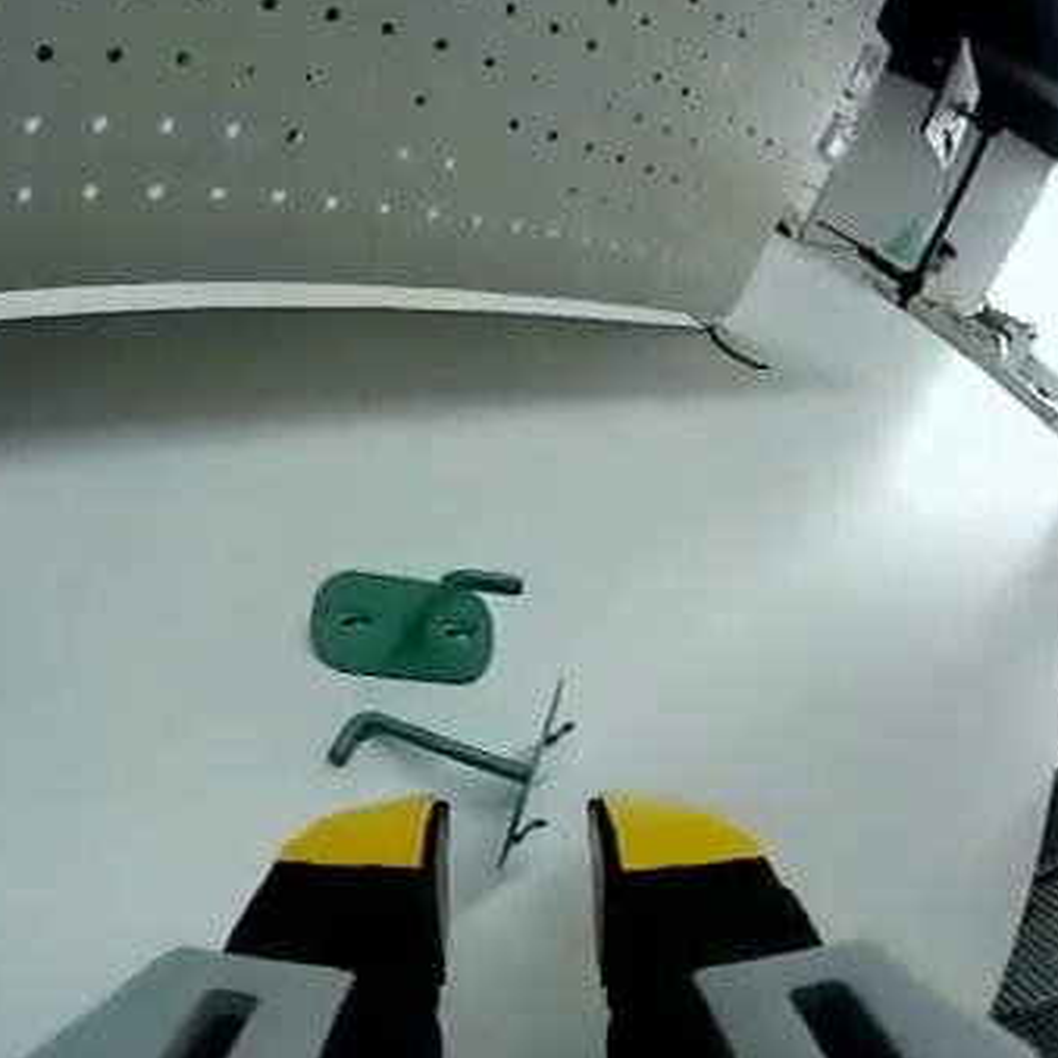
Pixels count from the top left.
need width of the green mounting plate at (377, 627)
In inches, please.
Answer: roughly 0.9 in
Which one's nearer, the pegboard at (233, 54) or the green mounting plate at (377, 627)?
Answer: the green mounting plate
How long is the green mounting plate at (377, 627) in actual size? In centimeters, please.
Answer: roughly 4.4 cm
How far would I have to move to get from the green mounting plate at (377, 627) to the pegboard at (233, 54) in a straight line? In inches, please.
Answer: roughly 8.0 in
